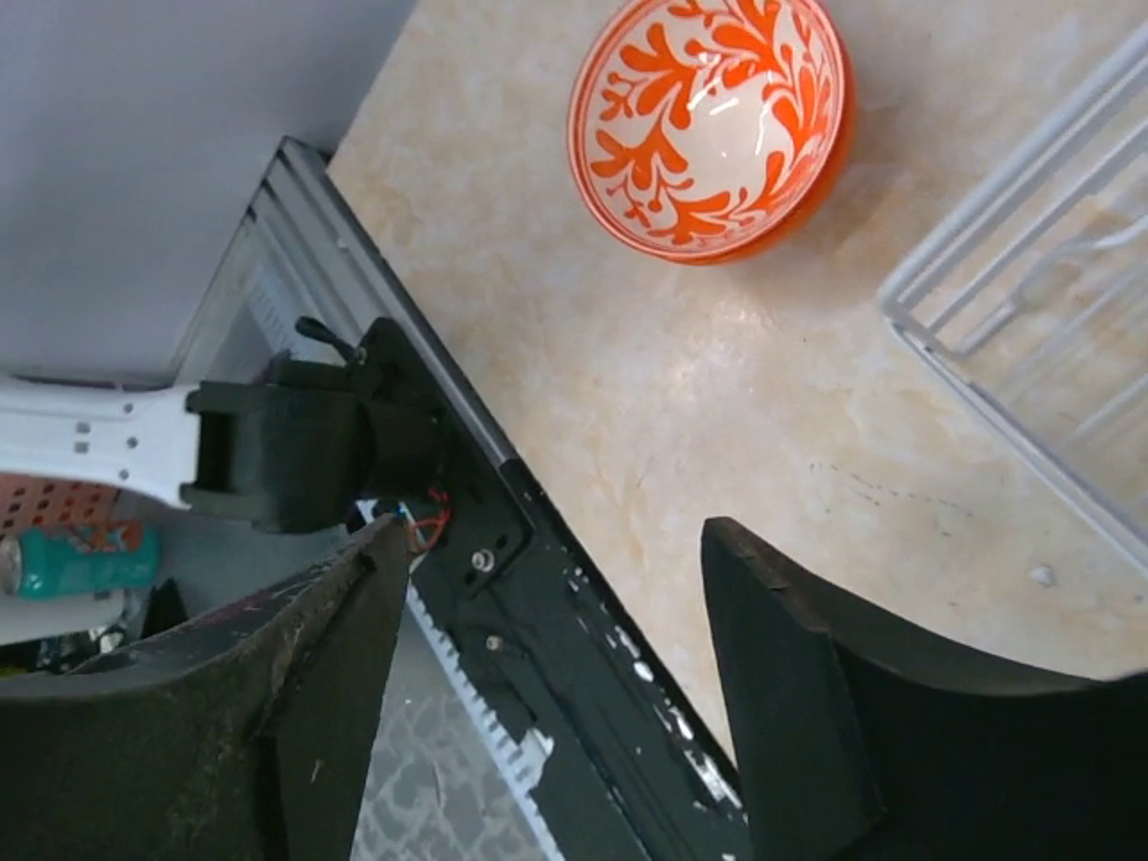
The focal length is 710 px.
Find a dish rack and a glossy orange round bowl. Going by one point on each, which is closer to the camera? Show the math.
Dish rack: at (1017, 300), depth ≈ 27.5 cm
Glossy orange round bowl: at (711, 124), depth ≈ 32.3 cm
Comparison: 27.5 < 32.3
Answer: dish rack
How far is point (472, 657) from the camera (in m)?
0.436
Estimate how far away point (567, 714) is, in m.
0.394
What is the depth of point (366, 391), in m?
0.490
